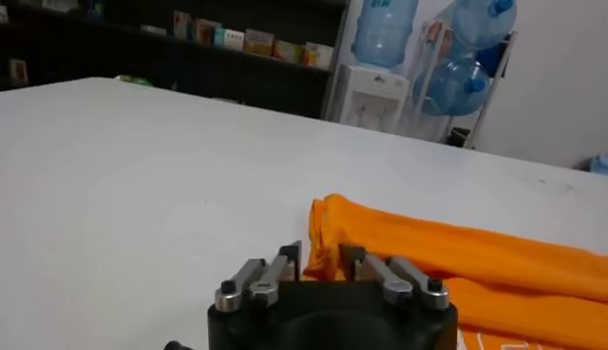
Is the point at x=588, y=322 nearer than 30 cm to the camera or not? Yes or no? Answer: Yes
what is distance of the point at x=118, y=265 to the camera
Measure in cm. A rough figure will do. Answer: 18 cm
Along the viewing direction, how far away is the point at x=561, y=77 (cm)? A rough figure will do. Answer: 181 cm
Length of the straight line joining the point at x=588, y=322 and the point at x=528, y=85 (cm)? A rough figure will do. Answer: 208 cm
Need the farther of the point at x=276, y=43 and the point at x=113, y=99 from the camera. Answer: The point at x=276, y=43
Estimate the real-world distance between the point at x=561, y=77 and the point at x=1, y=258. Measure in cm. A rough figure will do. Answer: 243 cm
